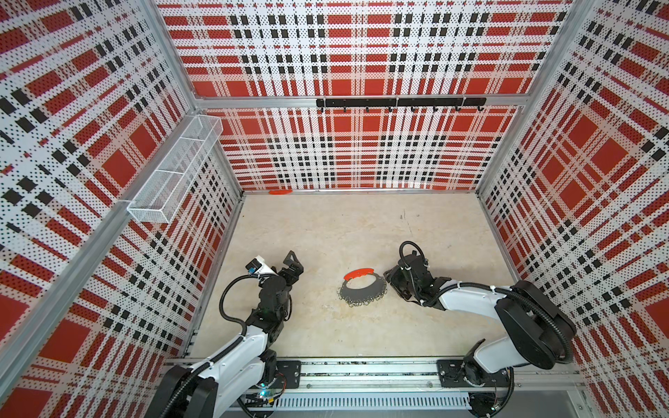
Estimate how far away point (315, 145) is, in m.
1.104
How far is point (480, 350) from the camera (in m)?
0.623
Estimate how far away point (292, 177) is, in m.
1.251
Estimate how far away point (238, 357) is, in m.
0.522
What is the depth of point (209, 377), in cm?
44.0
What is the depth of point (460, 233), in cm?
108.3
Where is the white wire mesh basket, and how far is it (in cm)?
(173, 177), 75.9 cm
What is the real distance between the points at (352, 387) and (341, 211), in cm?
68.0
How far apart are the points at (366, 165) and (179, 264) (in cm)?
84.0
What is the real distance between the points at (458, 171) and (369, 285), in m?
0.704
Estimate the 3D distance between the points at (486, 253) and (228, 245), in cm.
106.0
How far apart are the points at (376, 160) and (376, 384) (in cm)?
86.7
